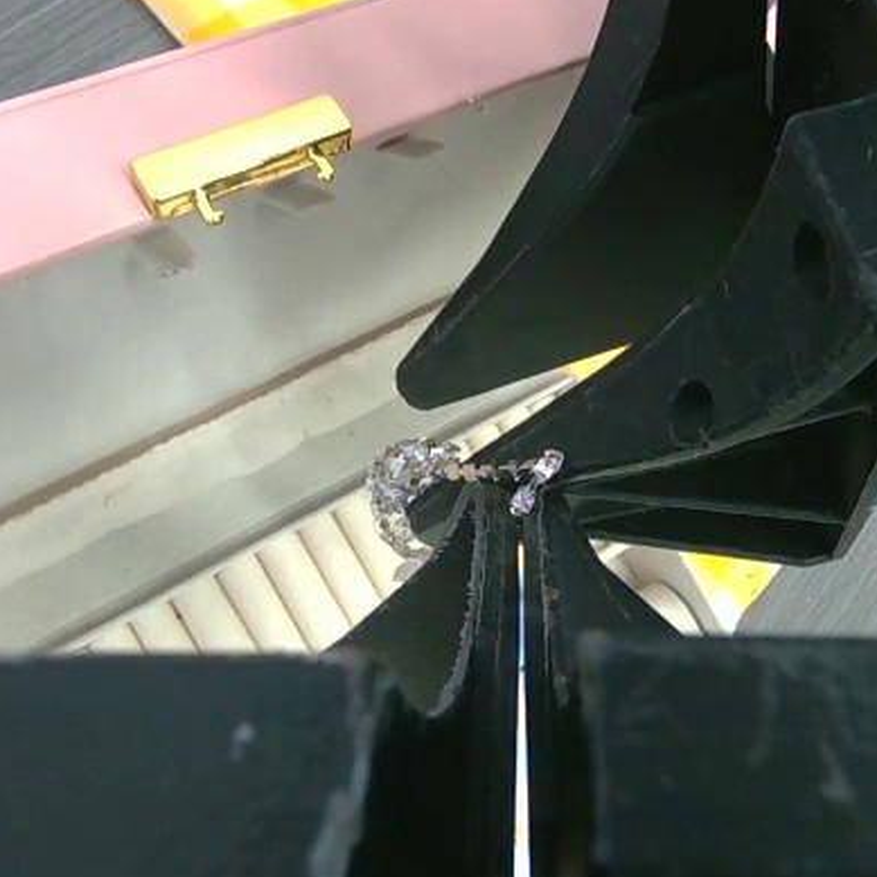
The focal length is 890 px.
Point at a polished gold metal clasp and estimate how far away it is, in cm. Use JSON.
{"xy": [181, 179], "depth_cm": 12.5}
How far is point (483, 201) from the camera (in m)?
0.221
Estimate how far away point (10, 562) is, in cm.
23.0
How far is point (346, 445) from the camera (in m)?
0.290
